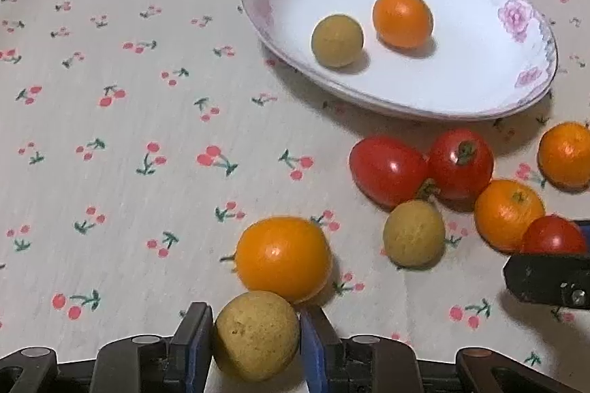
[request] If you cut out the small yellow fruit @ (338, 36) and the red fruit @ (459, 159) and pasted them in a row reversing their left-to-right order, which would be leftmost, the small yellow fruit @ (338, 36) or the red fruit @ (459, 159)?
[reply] the red fruit
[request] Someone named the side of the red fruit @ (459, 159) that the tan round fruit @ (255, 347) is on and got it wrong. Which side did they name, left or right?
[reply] right
